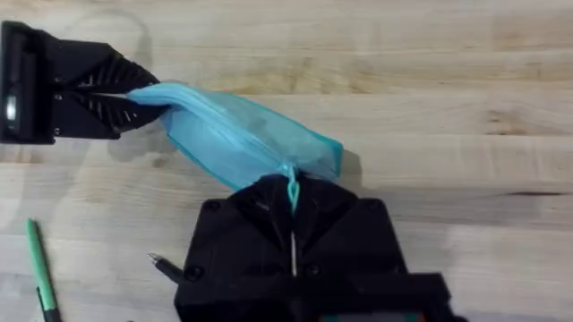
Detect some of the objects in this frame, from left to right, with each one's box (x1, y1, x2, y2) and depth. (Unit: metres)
green pen: [26, 219, 61, 322], 0.378 m
black pen: [148, 253, 186, 284], 0.358 m

